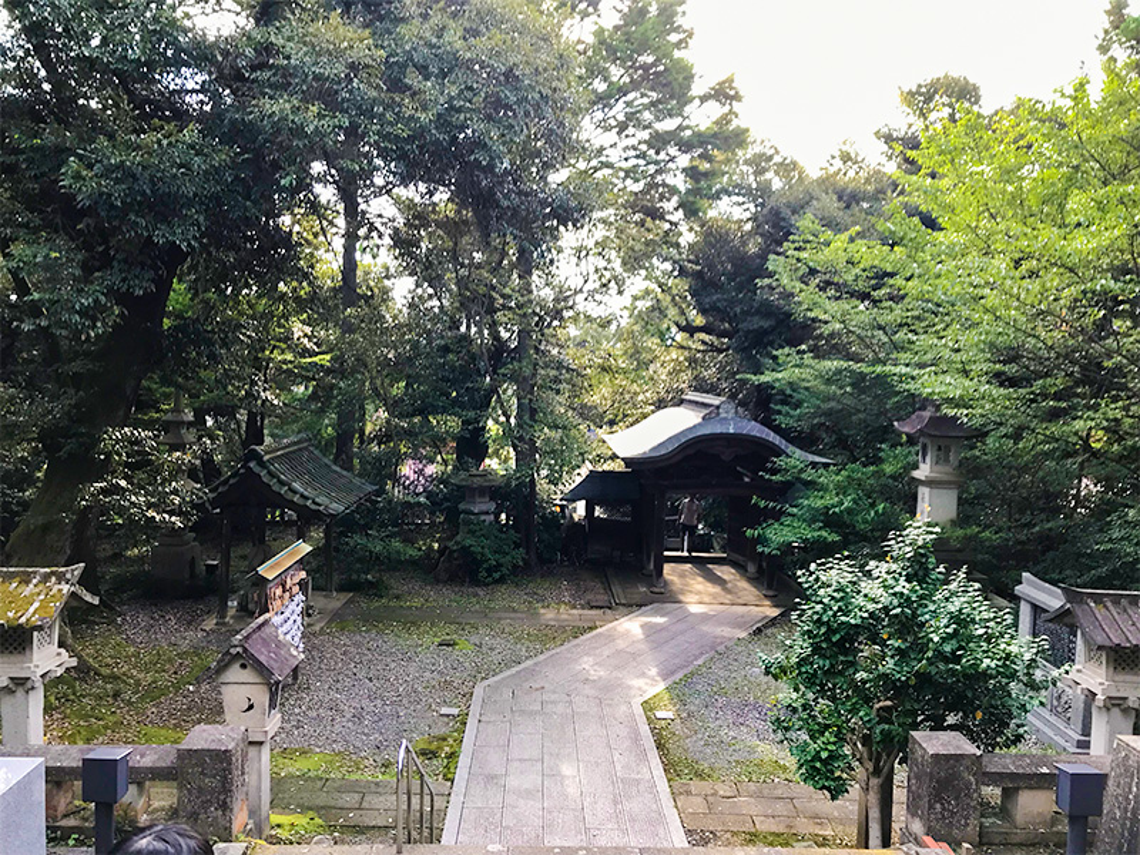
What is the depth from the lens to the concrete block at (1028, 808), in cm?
530.9
